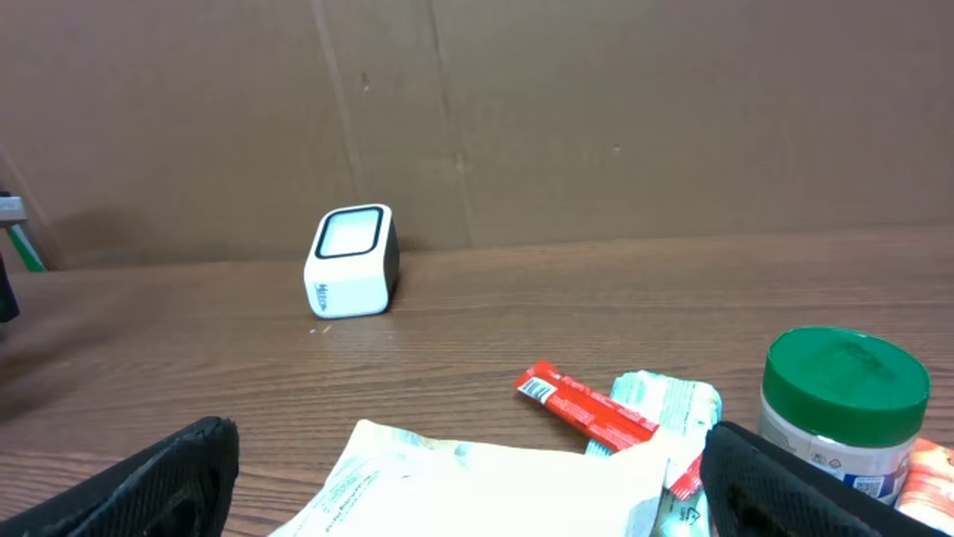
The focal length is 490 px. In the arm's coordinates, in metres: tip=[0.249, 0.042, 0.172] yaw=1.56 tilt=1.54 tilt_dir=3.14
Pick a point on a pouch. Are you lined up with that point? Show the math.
Pouch: at (492, 470)
Spot straight below the gripper: below the image
Error right in the image ≈ -0.012 m
Error up in the image ≈ 0.122 m
Image right, in the arm's axes = (cos(yaw), sin(yaw)) = (cos(1.56), sin(1.56)) = (0.011, 1.000)
Image up, in the arm's axes = (-sin(yaw), cos(yaw)) = (-1.000, 0.011)
Move = error right · image right + error up · image up = -0.012 · (0.011, 1.000) + 0.122 · (-1.000, 0.011) = (-0.122, -0.011) m
Goal = tip + move = (0.249, 0.042) + (-0.122, -0.011) = (0.127, 0.031) m
Length of the move = √((-0.122)² + (-0.011)²) = 0.122 m
Lined up (within 0.02 m)? 0.122 ≥ 0.02, so no
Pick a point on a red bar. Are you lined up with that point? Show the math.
Red bar: at (586, 406)
Spot straight below the gripper: below the image
Error right in the image ≈ 0.050 m
Error up in the image ≈ 0.177 m
Image right, in the arm's axes = (cos(yaw), sin(yaw)) = (cos(1.56), sin(1.56)) = (0.011, 1.000)
Image up, in the arm's axes = (-sin(yaw), cos(yaw)) = (-1.000, 0.011)
Move = error right · image right + error up · image up = 0.050 · (0.011, 1.000) + 0.177 · (-1.000, 0.011) = (-0.176, 0.052) m
Goal = tip + move = (0.249, 0.042) + (-0.176, 0.052) = (0.073, 0.094) m
Length of the move = √((-0.176)² + 0.052²) = 0.184 m
Lined up (within 0.02 m)? 0.184 ≥ 0.02, so no
